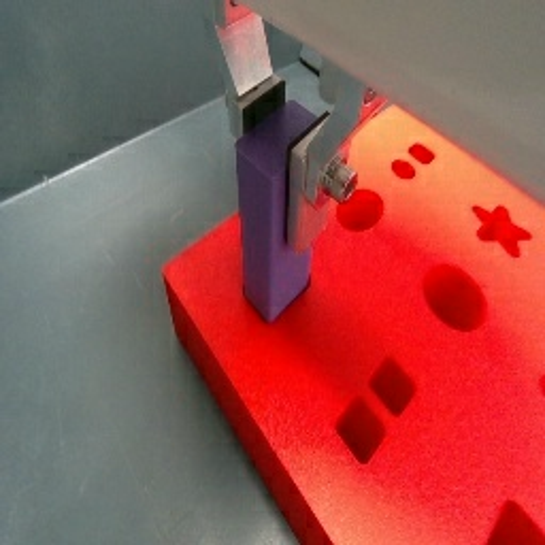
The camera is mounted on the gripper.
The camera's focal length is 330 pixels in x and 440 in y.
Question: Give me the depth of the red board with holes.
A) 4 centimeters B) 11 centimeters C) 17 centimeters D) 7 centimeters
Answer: C

